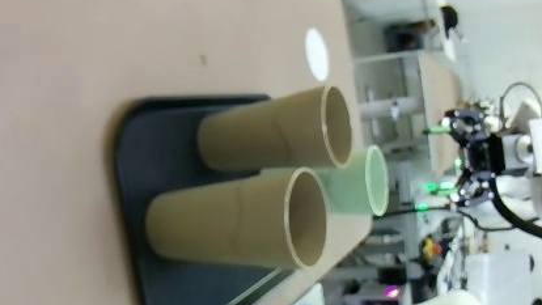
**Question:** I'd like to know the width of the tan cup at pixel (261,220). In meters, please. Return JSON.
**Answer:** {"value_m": 0.070}

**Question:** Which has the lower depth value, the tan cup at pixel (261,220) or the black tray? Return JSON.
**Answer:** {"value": "tan cup"}

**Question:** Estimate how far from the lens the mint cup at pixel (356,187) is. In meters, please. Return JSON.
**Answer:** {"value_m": 0.555}

